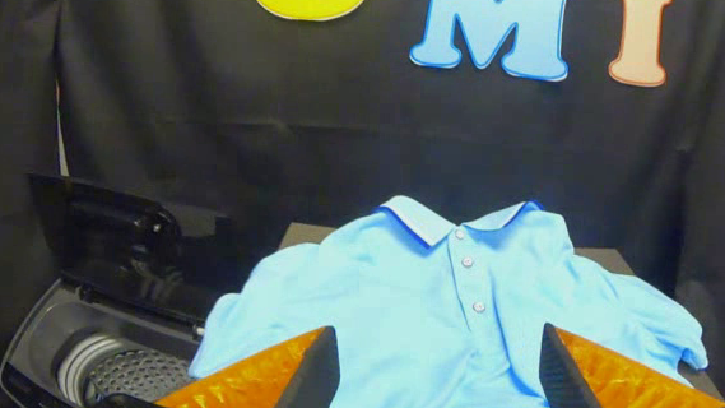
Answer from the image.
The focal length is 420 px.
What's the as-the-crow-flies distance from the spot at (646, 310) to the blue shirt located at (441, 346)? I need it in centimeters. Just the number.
18.6
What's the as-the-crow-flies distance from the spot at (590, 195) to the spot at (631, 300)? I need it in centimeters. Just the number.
74.3
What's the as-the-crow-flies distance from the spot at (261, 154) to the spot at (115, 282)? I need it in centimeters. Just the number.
54.2
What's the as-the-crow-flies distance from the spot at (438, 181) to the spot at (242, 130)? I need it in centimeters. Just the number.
49.5
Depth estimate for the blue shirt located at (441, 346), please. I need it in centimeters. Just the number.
28.8
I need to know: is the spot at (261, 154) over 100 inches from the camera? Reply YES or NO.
NO
